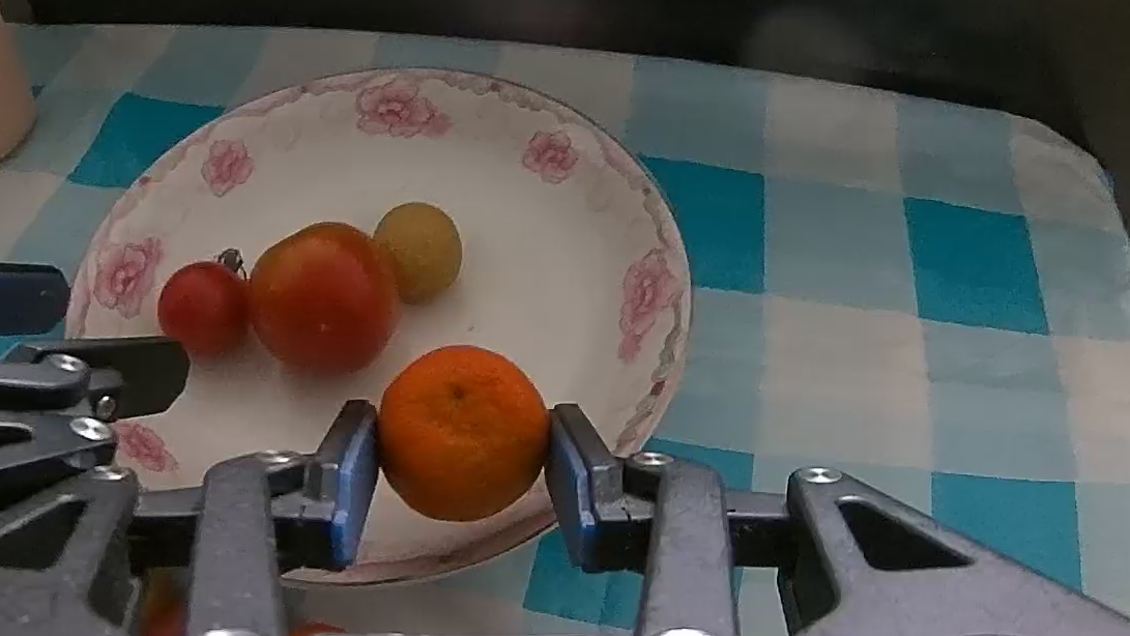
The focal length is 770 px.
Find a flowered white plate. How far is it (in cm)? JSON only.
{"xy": [411, 87], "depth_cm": 27.6}
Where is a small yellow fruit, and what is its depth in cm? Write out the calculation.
Location: (416, 250)
Edges: (401, 205), (443, 291)
Size in the image = sqrt((443 - 401)**2 + (291 - 205)**2) = 96 px
Real size ~ 2.9 cm
Depth = focal length * real size / size in the image = 770 * 2.9 / 96 = 23.3 cm
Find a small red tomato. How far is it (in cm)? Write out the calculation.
Location: (204, 309)
Edges: (203, 261), (203, 357)
Size in the image = 357 - 261 = 96 px
Real size ~ 2.9 cm
Depth = focal length * real size / size in the image = 770 * 2.9 / 96 = 23.3 cm
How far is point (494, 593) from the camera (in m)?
0.187
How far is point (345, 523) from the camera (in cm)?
9.9
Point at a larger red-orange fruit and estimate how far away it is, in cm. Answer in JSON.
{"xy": [324, 295], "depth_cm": 20.5}
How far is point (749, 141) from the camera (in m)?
0.283
